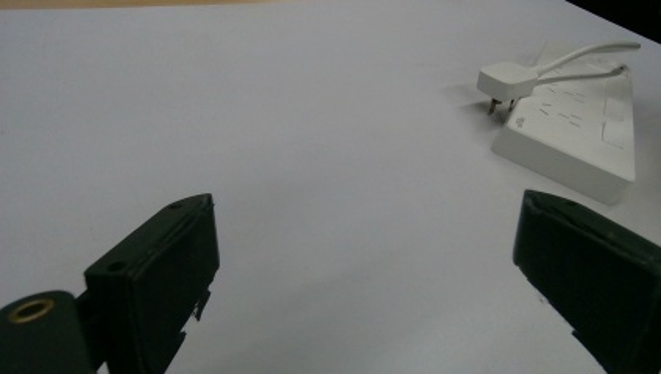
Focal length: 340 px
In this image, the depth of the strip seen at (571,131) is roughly 0.242 m.
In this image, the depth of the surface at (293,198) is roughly 0.195 m.
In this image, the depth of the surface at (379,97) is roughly 0.283 m.
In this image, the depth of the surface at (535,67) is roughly 0.278 m.
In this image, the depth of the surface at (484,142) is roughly 0.259 m.
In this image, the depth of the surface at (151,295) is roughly 0.062 m.
